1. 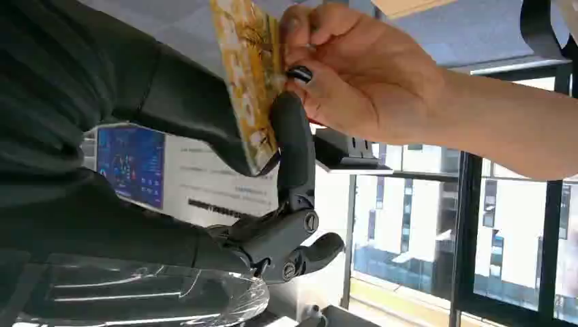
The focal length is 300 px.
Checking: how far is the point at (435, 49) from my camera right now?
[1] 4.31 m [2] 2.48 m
2
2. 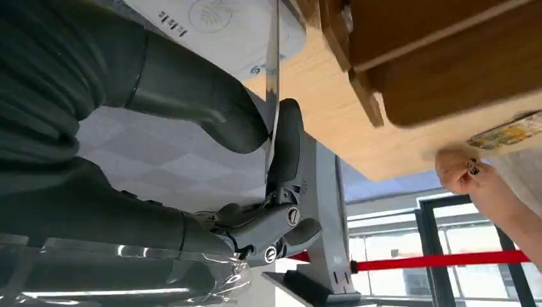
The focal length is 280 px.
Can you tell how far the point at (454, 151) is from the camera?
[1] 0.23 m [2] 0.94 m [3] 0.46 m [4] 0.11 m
3
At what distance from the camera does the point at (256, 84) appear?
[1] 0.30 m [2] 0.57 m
1
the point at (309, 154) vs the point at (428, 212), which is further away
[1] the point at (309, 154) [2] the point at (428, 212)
2
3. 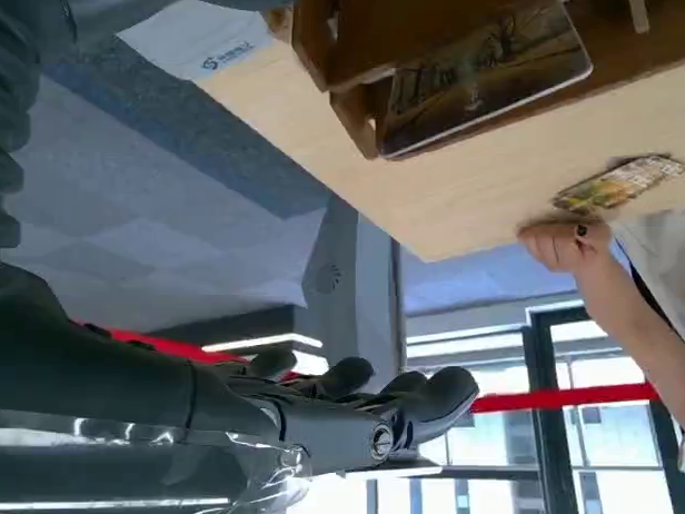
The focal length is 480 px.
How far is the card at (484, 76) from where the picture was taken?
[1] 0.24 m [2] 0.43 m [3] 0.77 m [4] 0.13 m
4
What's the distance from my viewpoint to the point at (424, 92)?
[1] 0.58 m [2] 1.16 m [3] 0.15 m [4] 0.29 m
3
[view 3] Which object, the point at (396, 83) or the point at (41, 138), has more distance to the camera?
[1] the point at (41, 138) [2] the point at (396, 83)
1
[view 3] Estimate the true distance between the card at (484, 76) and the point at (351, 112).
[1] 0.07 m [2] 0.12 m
1
